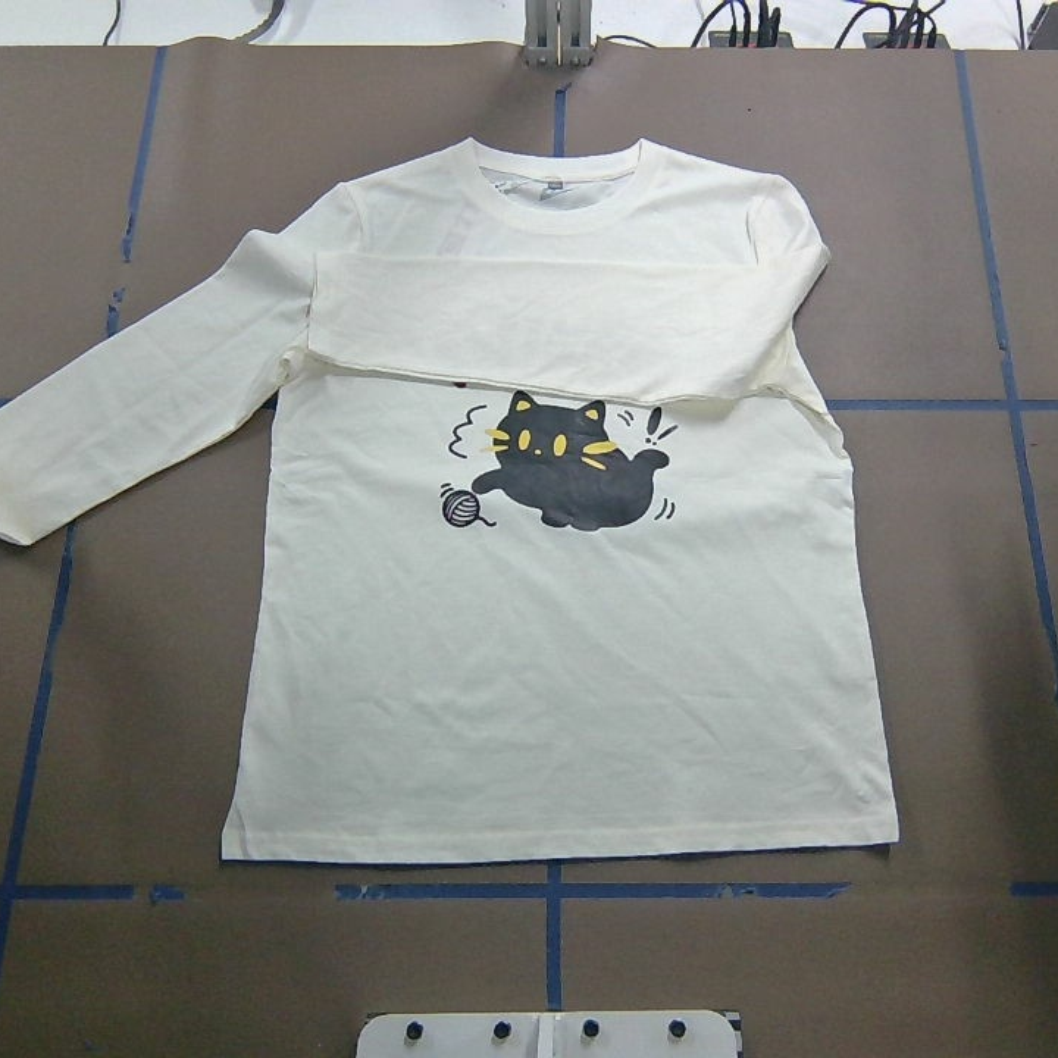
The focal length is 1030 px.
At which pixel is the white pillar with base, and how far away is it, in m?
(550, 1033), 0.699 m
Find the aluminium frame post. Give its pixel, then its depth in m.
(557, 33), 0.991 m
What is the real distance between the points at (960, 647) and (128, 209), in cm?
84.4
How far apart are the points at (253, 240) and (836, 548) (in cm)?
58.4
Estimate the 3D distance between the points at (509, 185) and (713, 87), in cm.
23.7
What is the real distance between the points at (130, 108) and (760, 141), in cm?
62.1
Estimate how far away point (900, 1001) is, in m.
0.733
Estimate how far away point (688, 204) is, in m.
0.970
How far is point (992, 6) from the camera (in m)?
1.205
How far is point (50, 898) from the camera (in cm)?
75.2
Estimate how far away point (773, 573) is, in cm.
84.0
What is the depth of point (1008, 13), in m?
1.197
